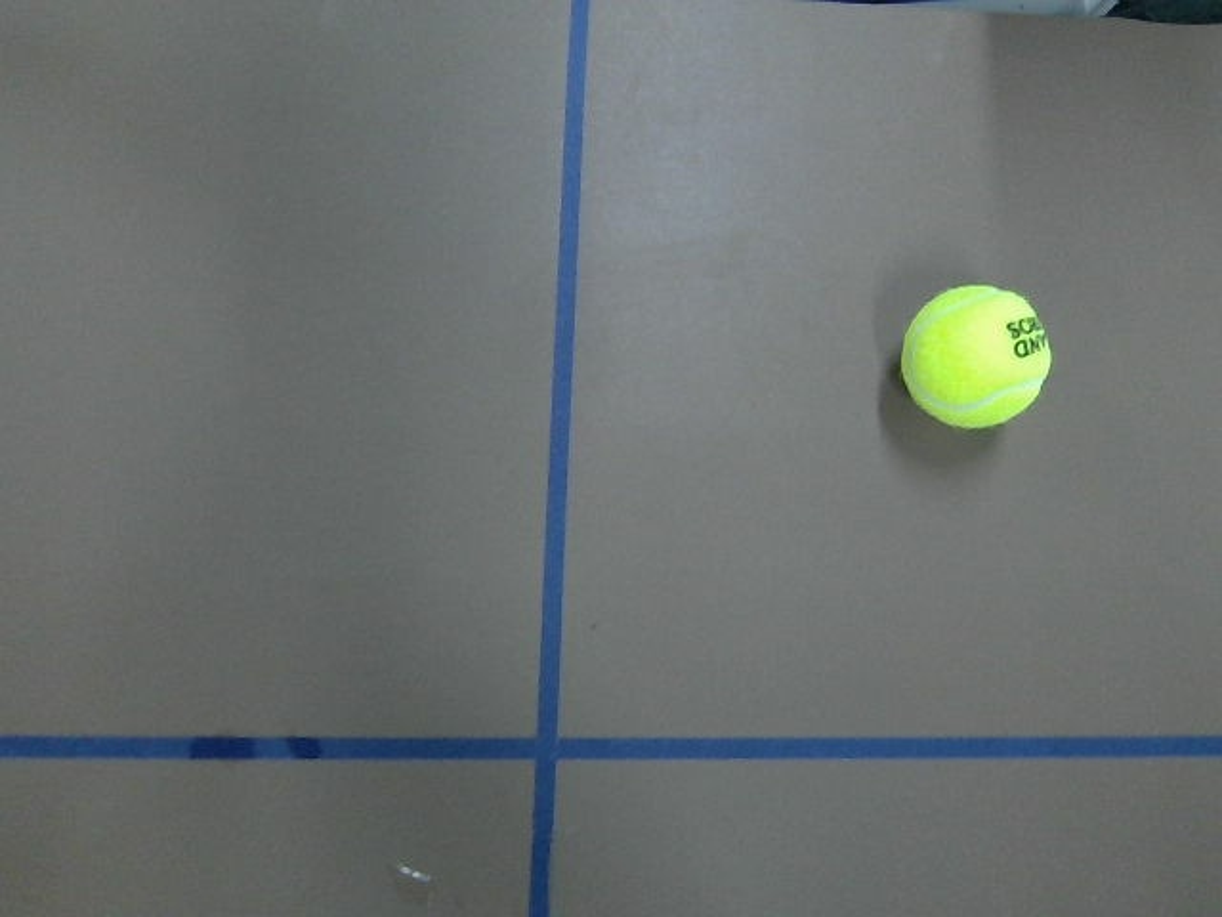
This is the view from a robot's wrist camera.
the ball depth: 0.396 meters
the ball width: 0.066 meters
